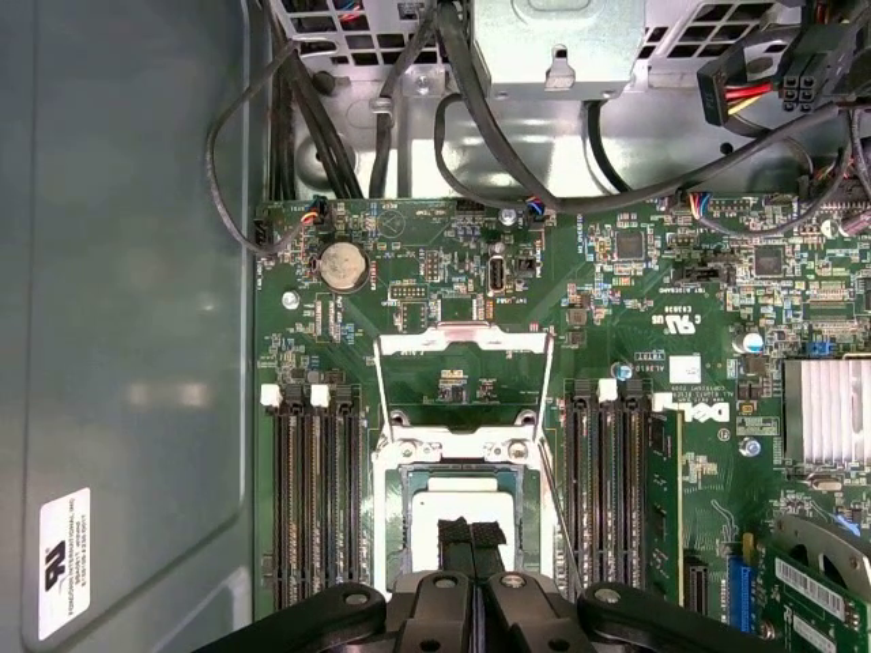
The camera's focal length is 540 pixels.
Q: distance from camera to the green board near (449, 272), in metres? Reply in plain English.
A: The green board near (449, 272) sits 0.232 m from the camera.
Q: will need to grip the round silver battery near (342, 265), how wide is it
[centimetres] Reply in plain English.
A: To grasp the round silver battery near (342, 265), the gripper must open about 2.1 cm.
